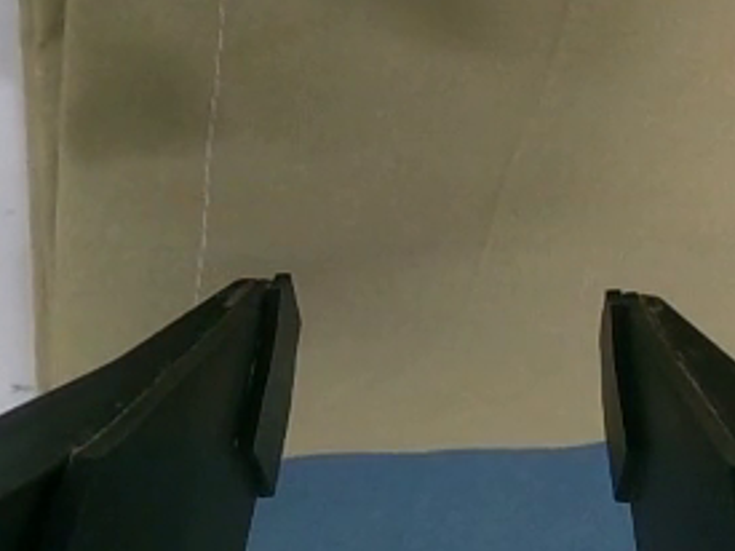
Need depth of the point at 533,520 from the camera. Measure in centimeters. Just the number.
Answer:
25.4
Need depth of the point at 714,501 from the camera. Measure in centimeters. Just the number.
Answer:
8.4
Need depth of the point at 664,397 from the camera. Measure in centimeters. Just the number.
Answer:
10.8
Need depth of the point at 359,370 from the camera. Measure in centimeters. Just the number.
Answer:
20.5
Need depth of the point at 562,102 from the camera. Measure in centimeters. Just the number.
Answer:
17.0
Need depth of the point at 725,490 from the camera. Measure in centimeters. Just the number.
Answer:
8.1
